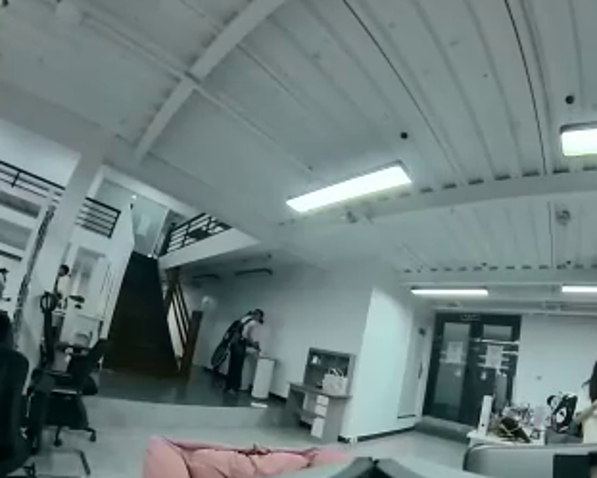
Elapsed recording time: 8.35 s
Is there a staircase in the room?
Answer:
Yes, there is.
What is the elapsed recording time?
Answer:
8.35 s
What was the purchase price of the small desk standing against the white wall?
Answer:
The photo cannot show that.
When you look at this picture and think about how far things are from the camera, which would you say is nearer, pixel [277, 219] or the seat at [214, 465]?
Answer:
seat at [214, 465]
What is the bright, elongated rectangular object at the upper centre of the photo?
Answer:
It is a ceiling light fixture.
